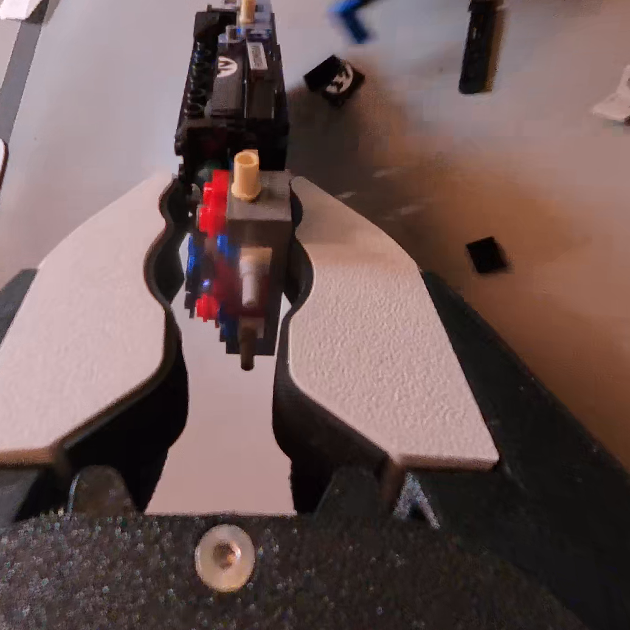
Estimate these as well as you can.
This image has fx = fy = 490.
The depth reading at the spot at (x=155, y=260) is 9.1 cm.
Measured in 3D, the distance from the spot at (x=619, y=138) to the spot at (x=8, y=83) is 44.2 cm.
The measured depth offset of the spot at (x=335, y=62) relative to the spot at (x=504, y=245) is 3.5 cm.
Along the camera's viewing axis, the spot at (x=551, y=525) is 6.7 cm out.
